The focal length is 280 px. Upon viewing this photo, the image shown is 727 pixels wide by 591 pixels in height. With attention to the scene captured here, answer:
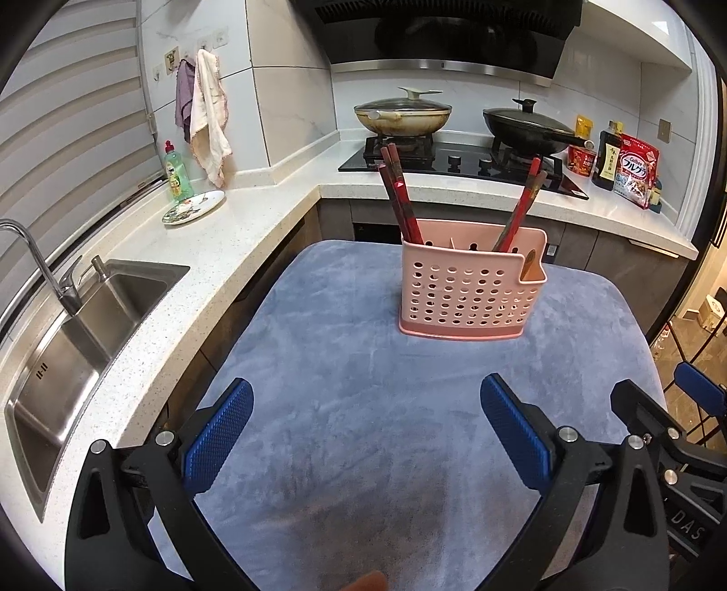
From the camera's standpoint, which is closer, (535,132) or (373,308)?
(373,308)

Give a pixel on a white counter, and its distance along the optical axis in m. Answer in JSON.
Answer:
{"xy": [218, 237], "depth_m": 0.523}

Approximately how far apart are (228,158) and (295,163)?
8.55 inches

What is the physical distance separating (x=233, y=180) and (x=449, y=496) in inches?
35.05

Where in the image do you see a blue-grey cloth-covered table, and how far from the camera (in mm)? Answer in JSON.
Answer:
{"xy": [364, 409], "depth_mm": 303}

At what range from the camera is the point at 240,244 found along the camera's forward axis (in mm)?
490

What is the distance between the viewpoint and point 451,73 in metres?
0.819

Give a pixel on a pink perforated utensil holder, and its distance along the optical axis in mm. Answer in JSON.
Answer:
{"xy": [468, 291], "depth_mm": 311}

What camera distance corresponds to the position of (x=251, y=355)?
0.367 m

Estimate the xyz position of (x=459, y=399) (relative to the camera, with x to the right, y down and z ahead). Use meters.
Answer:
(0.112, 0.124, 0.303)

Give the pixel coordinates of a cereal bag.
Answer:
[634,175]

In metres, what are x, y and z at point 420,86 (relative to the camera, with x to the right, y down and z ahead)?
(0.231, -0.854, 0.892)

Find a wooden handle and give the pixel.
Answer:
(527, 267)

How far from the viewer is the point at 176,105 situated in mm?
521

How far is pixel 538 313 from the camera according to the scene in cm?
38.8

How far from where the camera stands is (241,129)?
2.040ft

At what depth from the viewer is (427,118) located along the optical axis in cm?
68.9

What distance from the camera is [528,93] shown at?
2.528 ft

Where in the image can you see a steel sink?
[68, 359]

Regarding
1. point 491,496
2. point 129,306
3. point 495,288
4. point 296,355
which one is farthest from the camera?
point 129,306

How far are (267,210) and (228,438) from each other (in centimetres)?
59.1

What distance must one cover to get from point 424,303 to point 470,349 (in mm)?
95

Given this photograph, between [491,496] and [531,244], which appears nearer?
[491,496]
